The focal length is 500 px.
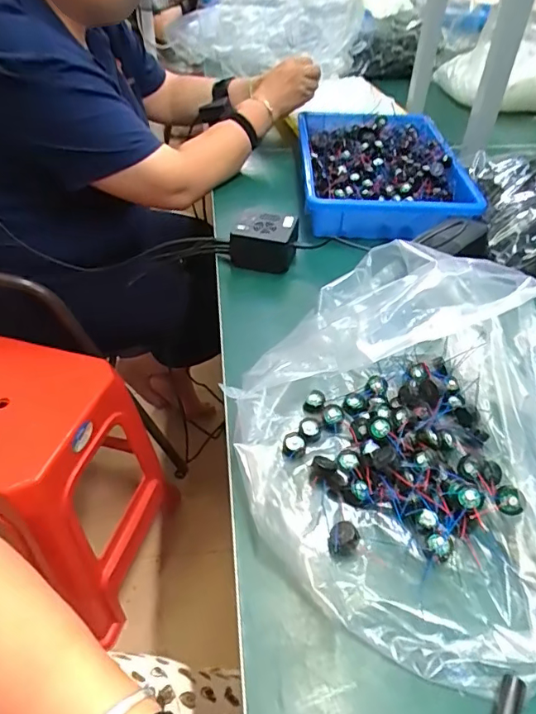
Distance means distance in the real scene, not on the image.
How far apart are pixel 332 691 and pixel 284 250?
0.50 meters

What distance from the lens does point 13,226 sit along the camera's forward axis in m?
0.93

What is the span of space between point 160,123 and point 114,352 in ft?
2.18

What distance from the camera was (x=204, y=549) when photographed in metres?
1.16

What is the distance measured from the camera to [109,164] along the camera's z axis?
0.83 metres

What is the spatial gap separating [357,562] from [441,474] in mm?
98

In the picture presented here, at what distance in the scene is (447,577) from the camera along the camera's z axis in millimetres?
366

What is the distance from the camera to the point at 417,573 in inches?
14.22

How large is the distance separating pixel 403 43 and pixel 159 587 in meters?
1.54

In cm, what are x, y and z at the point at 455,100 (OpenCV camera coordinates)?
(47.0, -64.4, 126.1)

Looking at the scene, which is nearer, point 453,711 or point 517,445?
point 453,711

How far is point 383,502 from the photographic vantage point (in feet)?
1.33

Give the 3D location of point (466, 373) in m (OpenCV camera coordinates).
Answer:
(0.199, 0.017, 0.505)

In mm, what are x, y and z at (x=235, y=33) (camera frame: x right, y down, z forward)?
(-93, -925, 1436)

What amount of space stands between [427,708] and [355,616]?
65 millimetres

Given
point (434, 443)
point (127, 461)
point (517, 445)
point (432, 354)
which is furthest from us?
point (127, 461)

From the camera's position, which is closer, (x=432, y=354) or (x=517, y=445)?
(x=517, y=445)

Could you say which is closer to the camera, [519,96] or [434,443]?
[434,443]

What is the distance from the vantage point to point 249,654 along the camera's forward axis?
325mm

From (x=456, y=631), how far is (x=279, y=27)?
5.119 feet

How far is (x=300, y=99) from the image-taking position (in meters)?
0.93

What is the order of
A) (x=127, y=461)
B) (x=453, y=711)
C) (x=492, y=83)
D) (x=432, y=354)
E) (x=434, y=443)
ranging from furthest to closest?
(x=127, y=461) > (x=492, y=83) > (x=432, y=354) > (x=434, y=443) > (x=453, y=711)

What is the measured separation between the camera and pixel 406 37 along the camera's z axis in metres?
1.38
